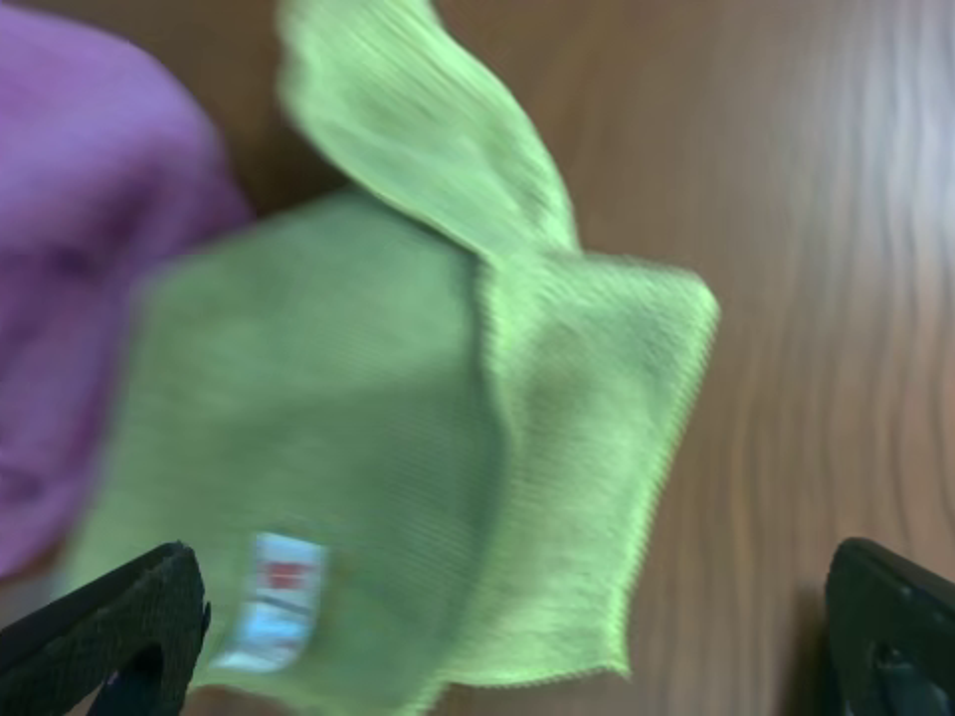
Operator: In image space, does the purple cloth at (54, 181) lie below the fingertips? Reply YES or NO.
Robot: NO
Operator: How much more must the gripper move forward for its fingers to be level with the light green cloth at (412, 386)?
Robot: approximately 0.092 metres
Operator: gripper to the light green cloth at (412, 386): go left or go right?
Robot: left
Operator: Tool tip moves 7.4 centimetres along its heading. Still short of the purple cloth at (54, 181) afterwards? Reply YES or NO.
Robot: YES
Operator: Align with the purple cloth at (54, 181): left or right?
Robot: left
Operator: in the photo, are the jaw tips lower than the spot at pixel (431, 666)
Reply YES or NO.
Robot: NO
